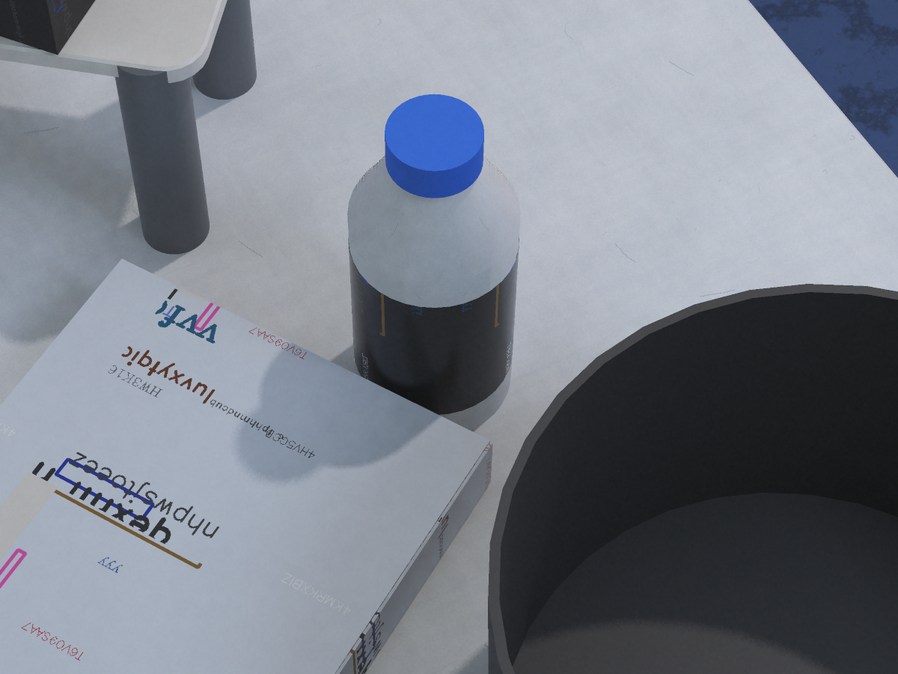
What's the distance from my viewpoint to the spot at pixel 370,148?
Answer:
814mm.
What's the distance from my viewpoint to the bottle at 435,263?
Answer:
664mm.
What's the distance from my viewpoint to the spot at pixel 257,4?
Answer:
855mm.
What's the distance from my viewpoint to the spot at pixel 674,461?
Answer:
695mm.
